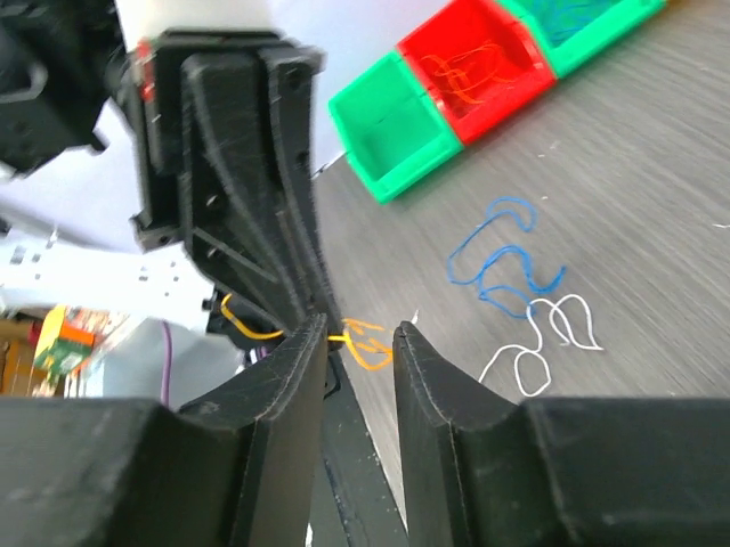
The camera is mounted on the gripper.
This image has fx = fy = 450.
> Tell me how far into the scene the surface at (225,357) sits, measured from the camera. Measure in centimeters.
64.2 centimeters
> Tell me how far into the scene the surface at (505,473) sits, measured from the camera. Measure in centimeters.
4.1 centimeters
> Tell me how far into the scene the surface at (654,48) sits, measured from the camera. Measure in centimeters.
46.4 centimeters
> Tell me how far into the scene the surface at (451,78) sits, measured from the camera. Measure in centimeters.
58.3 centimeters
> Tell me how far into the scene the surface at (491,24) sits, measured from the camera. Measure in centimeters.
55.3 centimeters
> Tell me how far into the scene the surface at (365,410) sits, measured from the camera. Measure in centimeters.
47.6 centimeters
